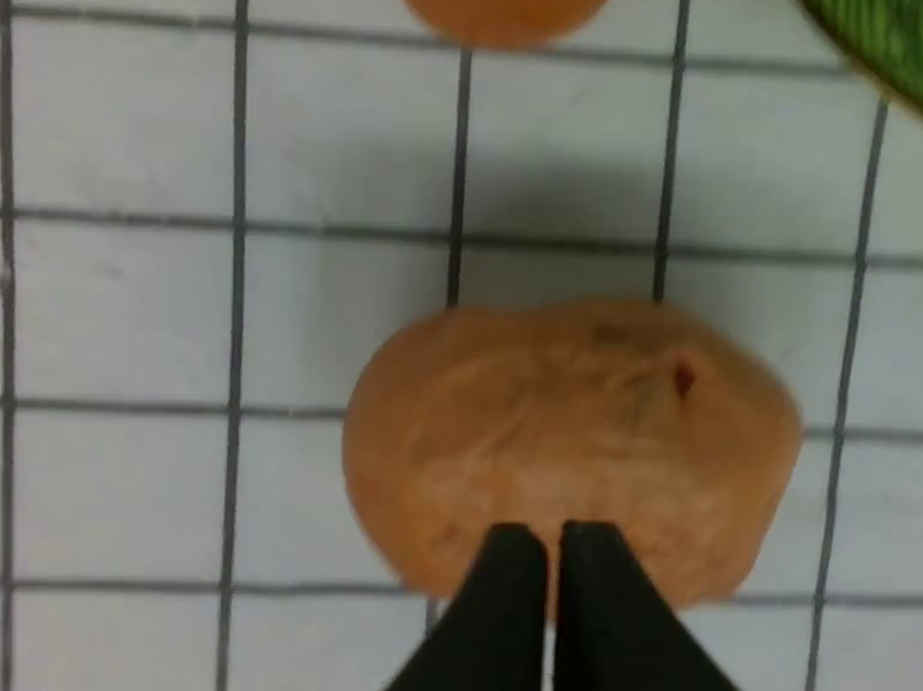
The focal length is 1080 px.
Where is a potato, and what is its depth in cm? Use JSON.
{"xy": [583, 412], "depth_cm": 19.3}
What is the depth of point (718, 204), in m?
0.250
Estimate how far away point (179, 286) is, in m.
0.238
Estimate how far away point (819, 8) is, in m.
0.242
